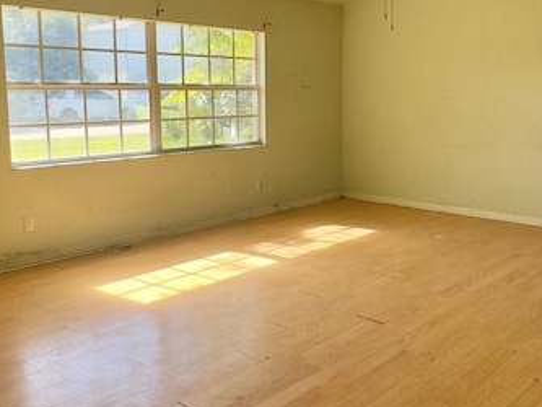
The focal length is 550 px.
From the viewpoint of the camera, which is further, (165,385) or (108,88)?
(108,88)

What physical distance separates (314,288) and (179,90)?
103 inches

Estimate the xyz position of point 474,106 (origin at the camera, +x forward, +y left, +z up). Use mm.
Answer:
(5621, -2204, 1047)

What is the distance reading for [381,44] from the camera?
6.35 metres

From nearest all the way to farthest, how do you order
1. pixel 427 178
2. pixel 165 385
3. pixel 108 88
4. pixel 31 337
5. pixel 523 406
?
pixel 523 406, pixel 165 385, pixel 31 337, pixel 108 88, pixel 427 178

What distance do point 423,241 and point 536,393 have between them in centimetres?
256

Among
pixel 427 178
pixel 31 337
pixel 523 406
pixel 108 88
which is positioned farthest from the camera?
pixel 427 178

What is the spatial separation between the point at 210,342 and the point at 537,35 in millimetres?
4246

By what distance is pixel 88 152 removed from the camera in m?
4.96

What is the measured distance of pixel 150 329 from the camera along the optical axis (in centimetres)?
336

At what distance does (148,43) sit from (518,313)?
388cm

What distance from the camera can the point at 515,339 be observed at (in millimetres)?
2924

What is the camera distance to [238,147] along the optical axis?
19.5 ft

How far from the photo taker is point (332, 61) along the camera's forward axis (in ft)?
22.0

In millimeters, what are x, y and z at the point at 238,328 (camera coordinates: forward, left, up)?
(3301, 170, -709)

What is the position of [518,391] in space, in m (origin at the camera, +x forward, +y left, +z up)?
(2.43, -1.13, -0.85)

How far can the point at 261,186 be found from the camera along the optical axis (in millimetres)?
6215

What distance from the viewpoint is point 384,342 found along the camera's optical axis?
9.83ft

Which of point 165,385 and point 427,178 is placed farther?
point 427,178

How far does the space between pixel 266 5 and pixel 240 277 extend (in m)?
3.21

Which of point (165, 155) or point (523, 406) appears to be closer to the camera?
point (523, 406)

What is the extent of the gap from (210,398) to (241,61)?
13.5ft

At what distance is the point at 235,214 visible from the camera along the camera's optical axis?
604 cm
